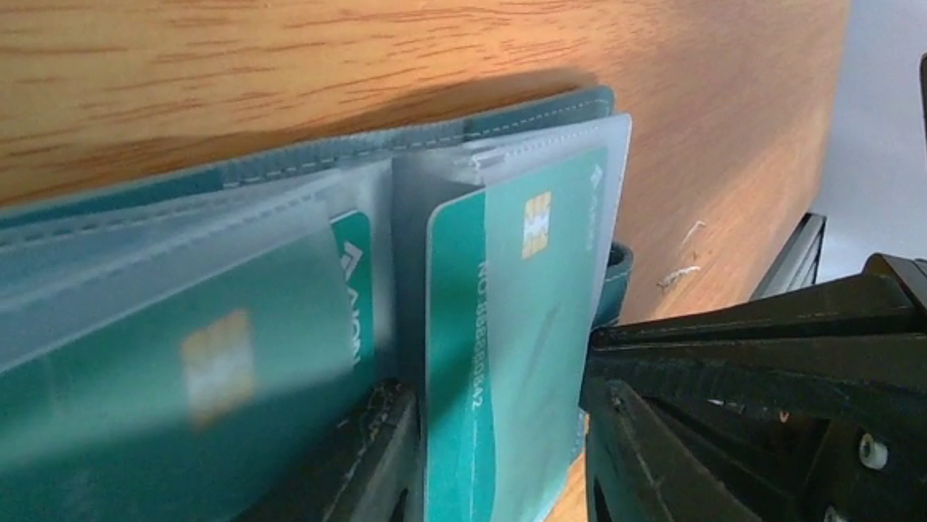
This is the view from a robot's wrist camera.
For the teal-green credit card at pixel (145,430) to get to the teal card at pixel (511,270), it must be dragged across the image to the right.
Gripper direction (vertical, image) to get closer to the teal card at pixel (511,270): up.
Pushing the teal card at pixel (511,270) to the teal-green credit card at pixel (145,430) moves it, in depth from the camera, closer
